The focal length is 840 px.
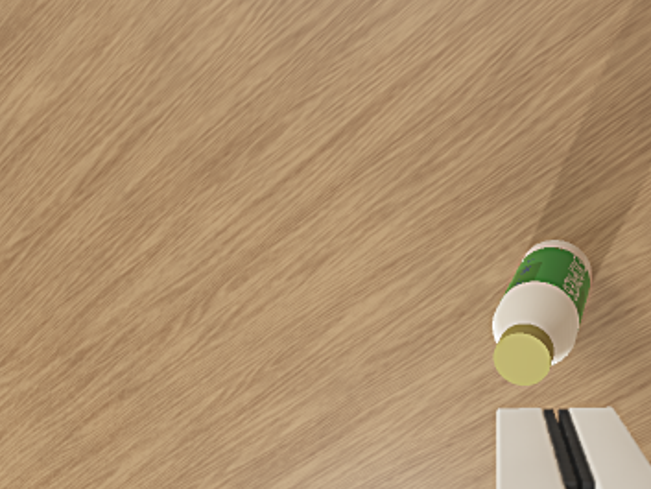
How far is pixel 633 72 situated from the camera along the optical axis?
0.487m

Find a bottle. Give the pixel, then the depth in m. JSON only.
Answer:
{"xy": [541, 310], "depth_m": 0.442}

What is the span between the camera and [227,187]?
0.616 m

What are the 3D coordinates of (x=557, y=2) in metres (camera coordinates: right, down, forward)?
(0.137, -0.143, 0.492)

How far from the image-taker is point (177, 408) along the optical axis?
0.699m

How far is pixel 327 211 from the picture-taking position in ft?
1.942

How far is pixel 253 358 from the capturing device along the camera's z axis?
0.655 metres

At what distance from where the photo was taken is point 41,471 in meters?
0.781

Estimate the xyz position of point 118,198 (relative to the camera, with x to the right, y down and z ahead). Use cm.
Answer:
(-15.4, -3.4, 65.5)

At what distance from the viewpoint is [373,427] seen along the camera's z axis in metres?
0.633

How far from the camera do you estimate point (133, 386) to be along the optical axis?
0.709 metres
